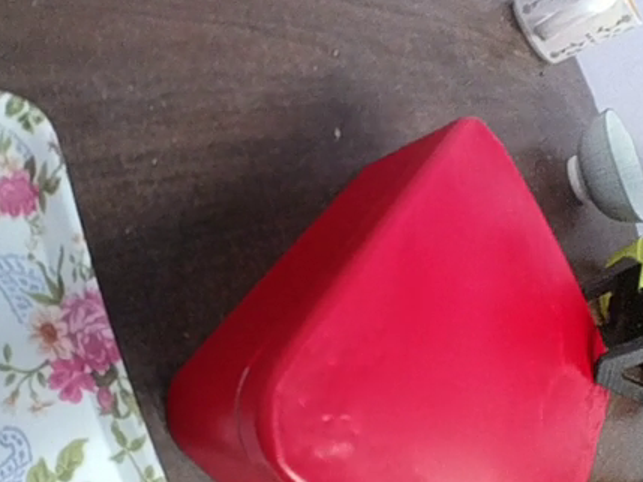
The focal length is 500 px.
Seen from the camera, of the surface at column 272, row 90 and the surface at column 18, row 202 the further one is the surface at column 272, row 90.
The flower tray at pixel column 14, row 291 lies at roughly 13.9 centimeters from the camera.
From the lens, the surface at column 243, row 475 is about 13.3 centimeters away.
